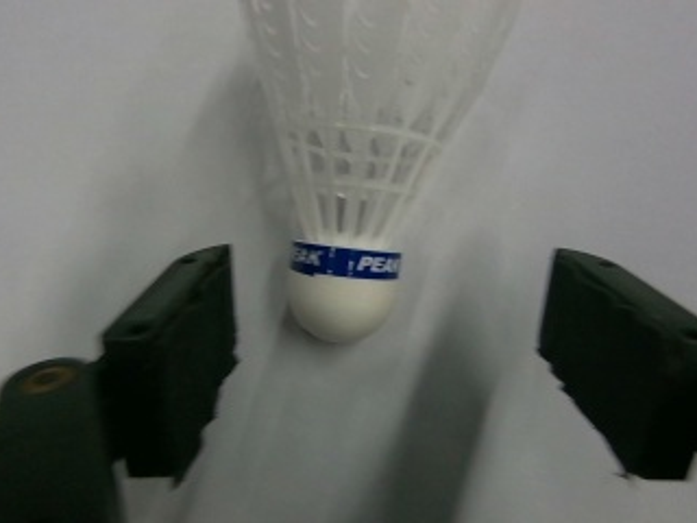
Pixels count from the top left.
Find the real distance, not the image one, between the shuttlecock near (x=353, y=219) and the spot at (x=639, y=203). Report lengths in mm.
88 mm.
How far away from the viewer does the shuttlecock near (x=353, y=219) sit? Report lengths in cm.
10.0 cm.
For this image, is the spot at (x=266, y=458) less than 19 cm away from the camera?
Yes.
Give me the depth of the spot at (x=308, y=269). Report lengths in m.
0.103 m.
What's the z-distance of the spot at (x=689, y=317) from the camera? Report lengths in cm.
6.9 cm.
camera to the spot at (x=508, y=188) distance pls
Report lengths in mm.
133 mm.
